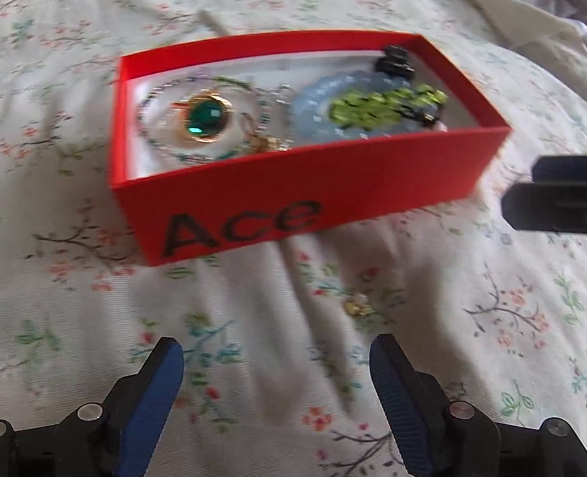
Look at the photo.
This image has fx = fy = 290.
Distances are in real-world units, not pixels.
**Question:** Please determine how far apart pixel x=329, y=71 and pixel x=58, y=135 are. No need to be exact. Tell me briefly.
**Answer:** They're about 0.17 m apart.

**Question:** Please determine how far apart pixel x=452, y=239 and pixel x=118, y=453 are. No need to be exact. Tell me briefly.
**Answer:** They're about 0.17 m apart.

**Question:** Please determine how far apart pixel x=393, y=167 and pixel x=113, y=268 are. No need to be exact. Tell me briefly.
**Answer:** They're about 0.13 m apart.

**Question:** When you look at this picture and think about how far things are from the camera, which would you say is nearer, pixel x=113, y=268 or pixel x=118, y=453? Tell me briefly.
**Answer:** Going with pixel x=118, y=453.

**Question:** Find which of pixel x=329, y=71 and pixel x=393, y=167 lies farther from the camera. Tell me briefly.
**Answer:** I'd go with pixel x=329, y=71.

